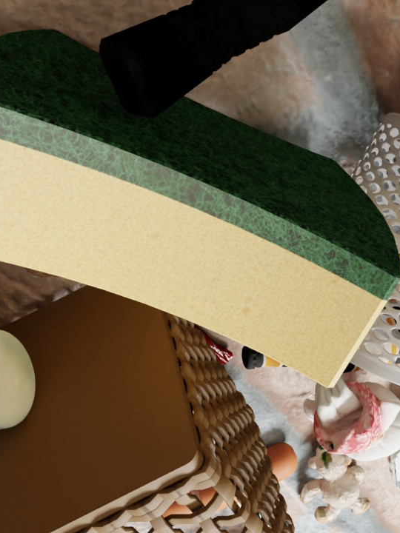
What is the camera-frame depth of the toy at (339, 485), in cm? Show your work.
Edge pixels: (323, 449), (323, 523)
Physical size parallel to the image plane ≈ 8.7 cm
Apparent size = 523 − 449 = 74 px
Focal length ≈ 680 px
Depth = focal length × physical size / apparent size = 680 × 8.7 / 74 = 79.9 cm
